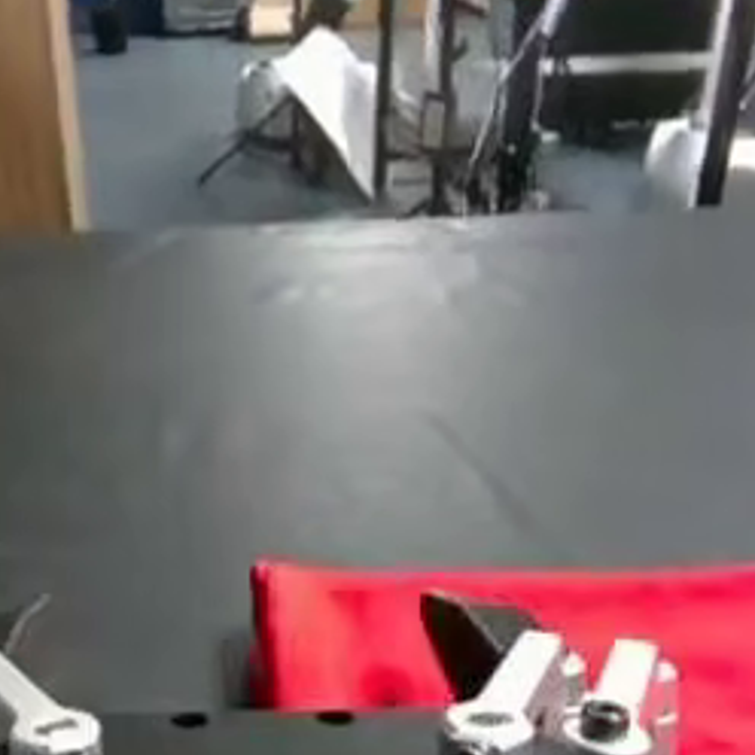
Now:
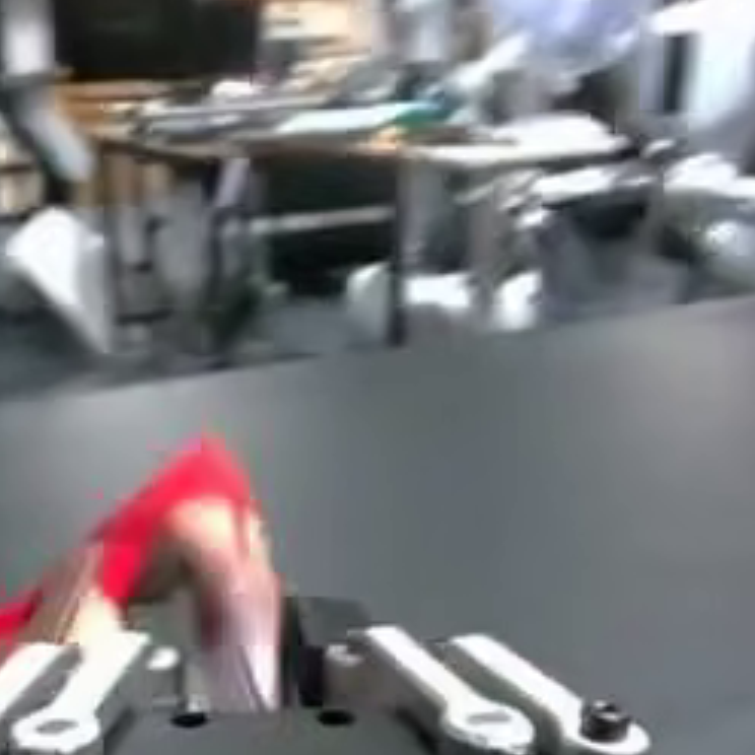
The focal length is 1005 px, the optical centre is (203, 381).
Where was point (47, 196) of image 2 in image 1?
[314, 16]
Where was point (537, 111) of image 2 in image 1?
out of view
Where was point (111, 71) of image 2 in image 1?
out of view
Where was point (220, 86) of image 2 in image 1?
out of view
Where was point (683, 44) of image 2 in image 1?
out of view
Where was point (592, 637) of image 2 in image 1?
out of view
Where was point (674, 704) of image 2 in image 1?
out of view
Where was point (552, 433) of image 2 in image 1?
out of view
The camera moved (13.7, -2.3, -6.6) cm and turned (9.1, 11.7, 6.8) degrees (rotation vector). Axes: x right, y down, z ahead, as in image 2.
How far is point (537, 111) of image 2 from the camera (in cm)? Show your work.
In image 1: out of view, so can't triangulate
Depth by eye ≈ 184.0 cm
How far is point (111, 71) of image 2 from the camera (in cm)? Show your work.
In image 1: out of view, so can't triangulate
Depth by eye ≈ 225.5 cm
